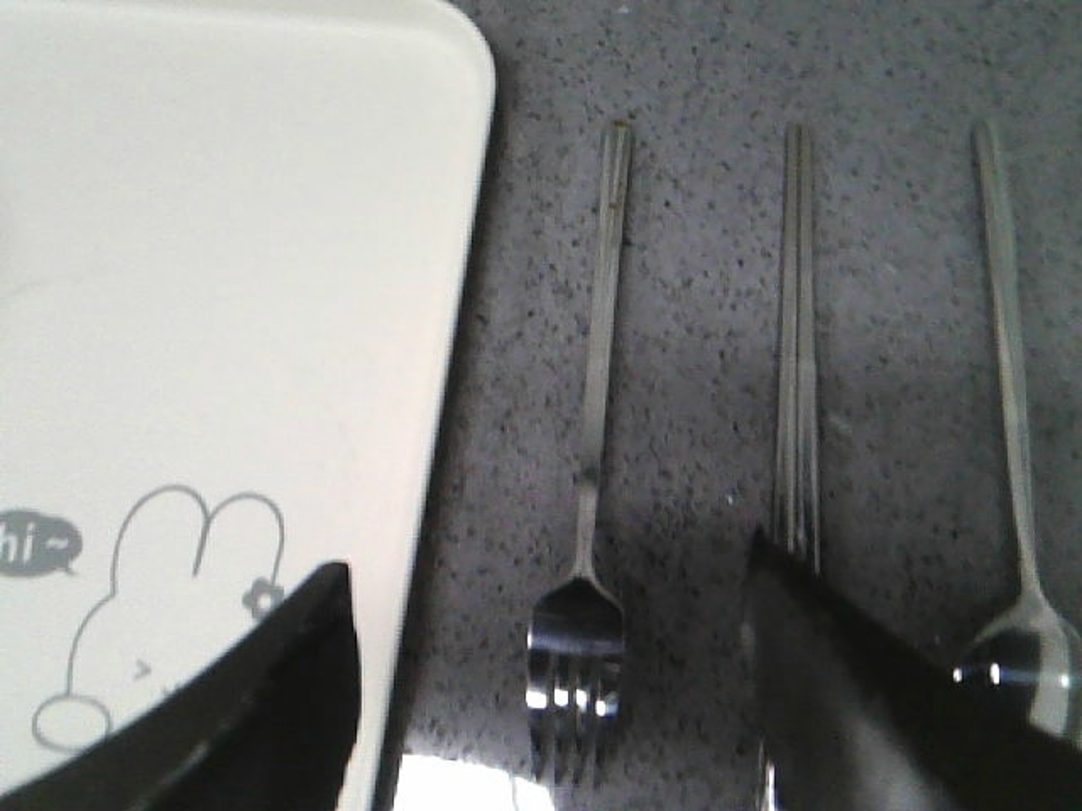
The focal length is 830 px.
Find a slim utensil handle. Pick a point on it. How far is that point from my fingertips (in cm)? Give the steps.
Where the fingertips would meet: pixel (557, 614), depth ≈ 11.7 cm
Slim utensil handle: pixel (617, 136), depth ≈ 25.9 cm
Ahead = object depth - fingertip depth = 25.9 - 11.7 = 14.2 cm
Right of the fingertips ≈ 2.3 cm
Down from the fingertips ≈ -11.0 cm
Distance = sqrt(ahead^2 + right^2 + down^2) = sqrt(14.2^2 + 2.3^2 + (-11.0)^2) = 18.1 cm
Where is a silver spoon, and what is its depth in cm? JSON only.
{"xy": [1023, 659], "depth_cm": 20.5}
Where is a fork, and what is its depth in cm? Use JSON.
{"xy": [577, 624], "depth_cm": 20.8}
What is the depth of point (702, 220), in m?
0.251
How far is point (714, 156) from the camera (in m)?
0.257
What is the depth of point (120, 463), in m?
0.241
